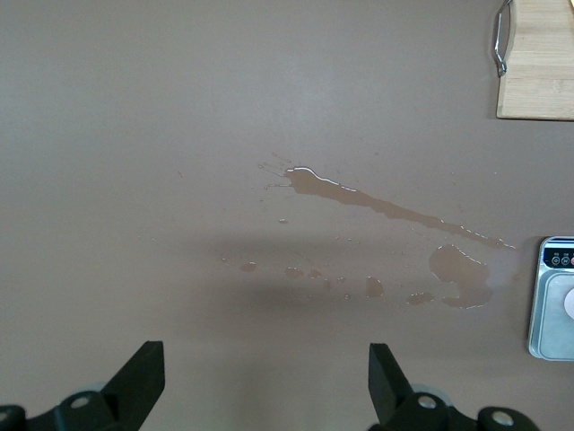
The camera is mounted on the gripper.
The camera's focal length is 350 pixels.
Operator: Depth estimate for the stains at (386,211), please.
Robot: 55.1 cm
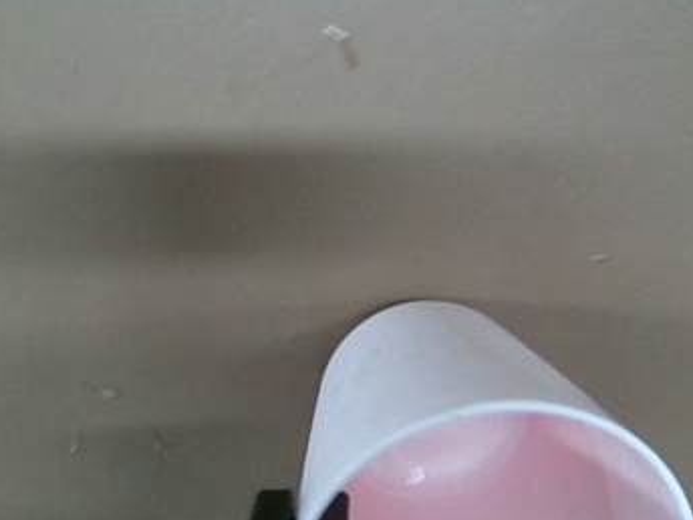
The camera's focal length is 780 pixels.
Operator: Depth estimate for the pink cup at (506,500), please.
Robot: 20.5 cm
